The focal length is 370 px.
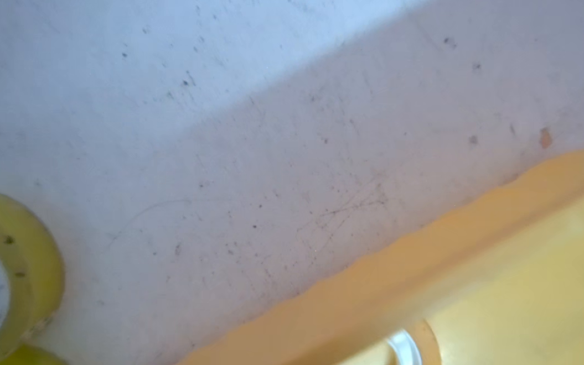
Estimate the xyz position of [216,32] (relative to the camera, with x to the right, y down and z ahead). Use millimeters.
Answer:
(-23, -41, 120)

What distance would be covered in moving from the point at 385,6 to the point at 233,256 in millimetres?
88

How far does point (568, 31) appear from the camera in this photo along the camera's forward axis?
0.128 meters

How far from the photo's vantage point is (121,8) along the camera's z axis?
0.387 ft

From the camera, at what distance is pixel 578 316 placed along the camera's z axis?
0.432 feet

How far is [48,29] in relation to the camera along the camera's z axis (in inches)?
4.60

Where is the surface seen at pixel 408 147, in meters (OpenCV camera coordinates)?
(0.039, -0.010, 0.126)

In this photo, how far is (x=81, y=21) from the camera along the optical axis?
117mm

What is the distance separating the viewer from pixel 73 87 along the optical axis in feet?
0.386

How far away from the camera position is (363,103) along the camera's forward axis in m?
0.124

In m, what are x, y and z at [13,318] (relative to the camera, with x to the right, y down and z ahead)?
(-0.080, 0.037, 0.103)

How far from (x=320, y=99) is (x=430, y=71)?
0.037 metres

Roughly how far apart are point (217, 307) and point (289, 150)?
55mm

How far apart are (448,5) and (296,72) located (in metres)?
0.052

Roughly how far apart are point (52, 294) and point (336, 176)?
96mm

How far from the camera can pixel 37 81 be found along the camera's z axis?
0.384ft

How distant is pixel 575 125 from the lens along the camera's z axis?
0.425 ft

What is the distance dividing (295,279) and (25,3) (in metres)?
0.111
